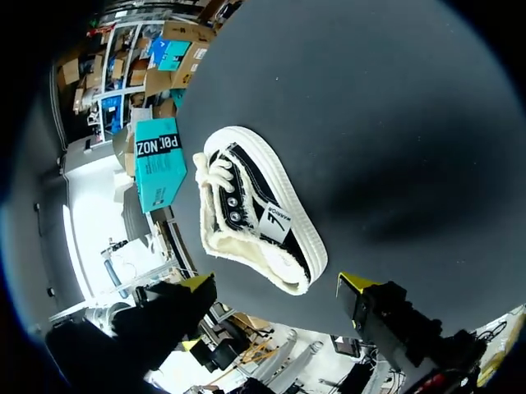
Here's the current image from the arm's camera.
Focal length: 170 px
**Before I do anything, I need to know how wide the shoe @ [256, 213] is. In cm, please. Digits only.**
14

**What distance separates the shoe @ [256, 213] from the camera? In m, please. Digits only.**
0.19

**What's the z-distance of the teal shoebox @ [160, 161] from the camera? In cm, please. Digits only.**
40

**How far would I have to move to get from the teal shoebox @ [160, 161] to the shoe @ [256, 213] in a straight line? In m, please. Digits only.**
0.39

